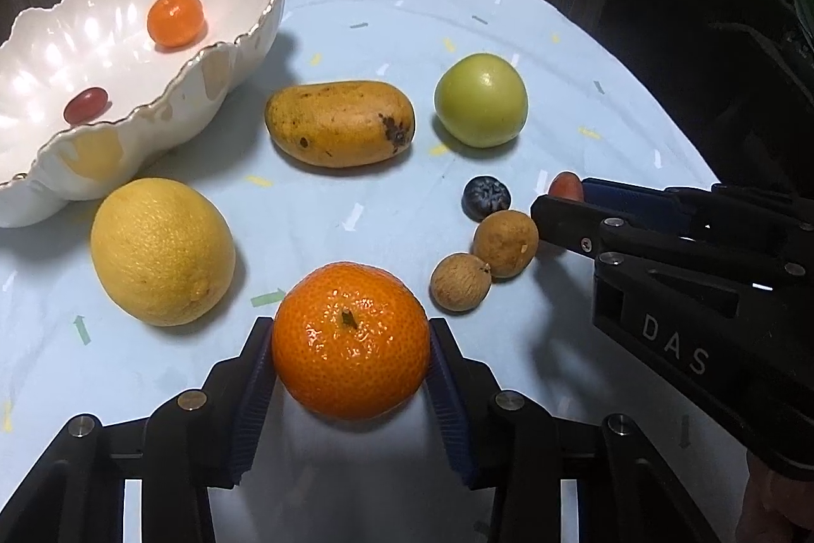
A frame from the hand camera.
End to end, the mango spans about 0.068 m.
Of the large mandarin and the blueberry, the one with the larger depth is the blueberry.
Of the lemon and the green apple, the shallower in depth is the lemon.
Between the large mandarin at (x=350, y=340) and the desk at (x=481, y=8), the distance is 0.313 m.
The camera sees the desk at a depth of 0.285 m.
